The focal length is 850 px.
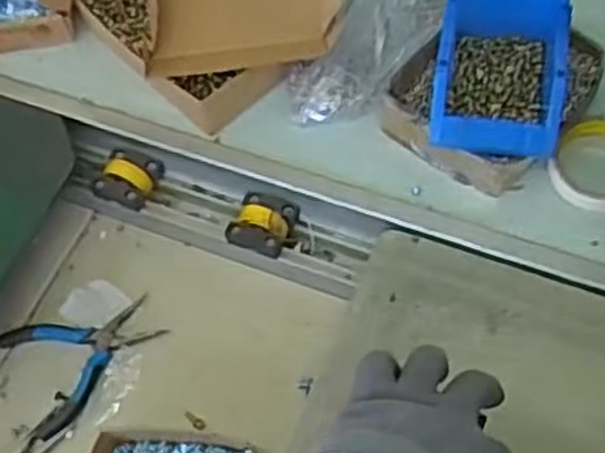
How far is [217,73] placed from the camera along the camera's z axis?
79.4 centimetres

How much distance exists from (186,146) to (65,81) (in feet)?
0.502

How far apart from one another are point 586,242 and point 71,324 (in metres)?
0.472

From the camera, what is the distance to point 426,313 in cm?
70.8

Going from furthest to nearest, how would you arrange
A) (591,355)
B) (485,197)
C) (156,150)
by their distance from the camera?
(156,150)
(485,197)
(591,355)

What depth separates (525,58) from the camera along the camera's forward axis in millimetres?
784

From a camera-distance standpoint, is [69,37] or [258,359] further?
[69,37]

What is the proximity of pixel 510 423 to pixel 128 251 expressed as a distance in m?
0.403

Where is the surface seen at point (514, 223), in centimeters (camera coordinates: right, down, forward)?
(18.6, -0.2, 74.5)

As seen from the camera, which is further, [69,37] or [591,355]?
[69,37]

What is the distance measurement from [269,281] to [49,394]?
8.94 inches

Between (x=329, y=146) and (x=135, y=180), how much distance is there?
0.630 feet

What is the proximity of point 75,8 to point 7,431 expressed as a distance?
1.363ft

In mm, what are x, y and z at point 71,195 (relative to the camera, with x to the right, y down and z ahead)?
(-231, -31, 860)

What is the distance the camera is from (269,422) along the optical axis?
0.736 meters

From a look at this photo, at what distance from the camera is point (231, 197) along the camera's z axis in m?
0.830

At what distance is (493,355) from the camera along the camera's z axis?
0.694m

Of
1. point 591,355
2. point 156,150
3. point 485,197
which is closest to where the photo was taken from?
point 591,355

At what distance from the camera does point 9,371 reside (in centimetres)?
79.2

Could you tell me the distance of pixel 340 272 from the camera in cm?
78.7

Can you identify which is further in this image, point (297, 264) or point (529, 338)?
point (297, 264)

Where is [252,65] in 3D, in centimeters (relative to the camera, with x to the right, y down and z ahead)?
(-4.5, -14.7, 79.0)

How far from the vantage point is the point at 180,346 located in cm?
79.2
